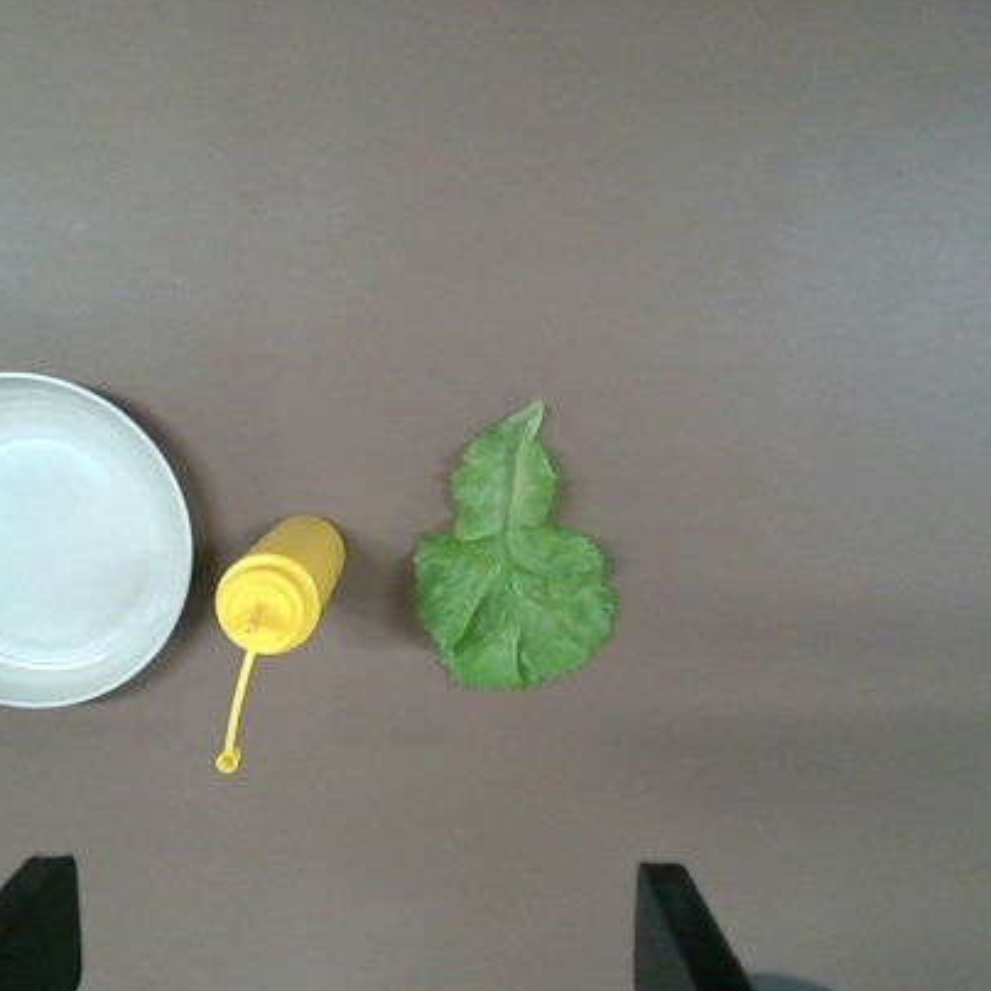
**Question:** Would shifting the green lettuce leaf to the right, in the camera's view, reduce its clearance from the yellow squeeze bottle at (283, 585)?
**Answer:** no

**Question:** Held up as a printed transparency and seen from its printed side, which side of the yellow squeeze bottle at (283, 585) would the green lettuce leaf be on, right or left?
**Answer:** right

